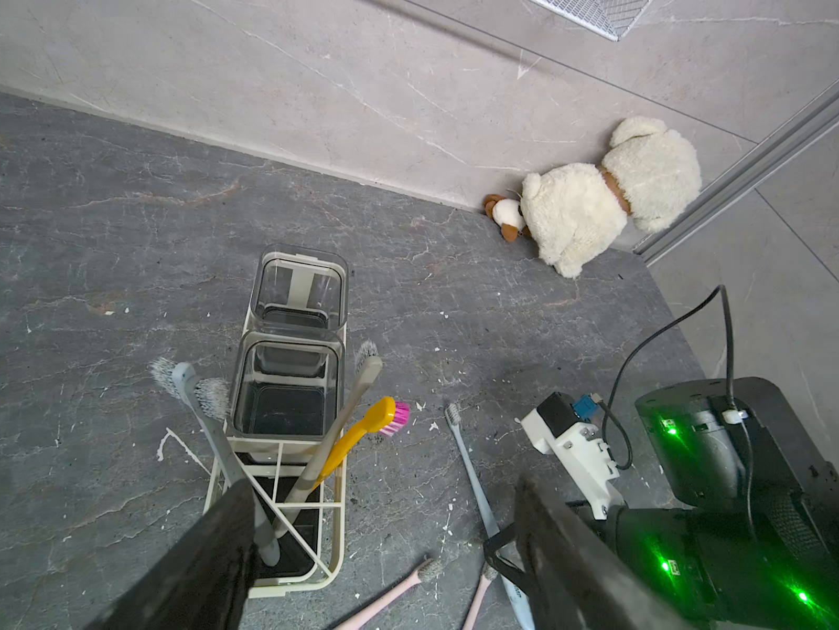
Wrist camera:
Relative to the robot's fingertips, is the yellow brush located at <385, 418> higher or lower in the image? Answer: Higher
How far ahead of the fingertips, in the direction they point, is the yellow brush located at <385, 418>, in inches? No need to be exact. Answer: 3 in
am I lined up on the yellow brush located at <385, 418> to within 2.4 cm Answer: No
